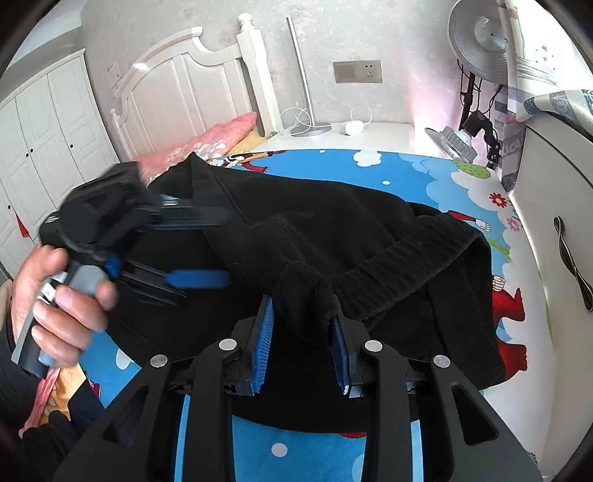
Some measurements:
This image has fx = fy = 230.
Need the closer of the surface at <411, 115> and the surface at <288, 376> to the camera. The surface at <288, 376>.
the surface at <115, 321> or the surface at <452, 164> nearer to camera The surface at <115, 321>.
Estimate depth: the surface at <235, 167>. About 53.5 centimetres.
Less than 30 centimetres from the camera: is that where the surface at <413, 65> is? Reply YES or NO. NO.
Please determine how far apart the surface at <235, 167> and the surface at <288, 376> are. About 50.5 centimetres.
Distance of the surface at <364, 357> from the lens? About 7.2 centimetres.
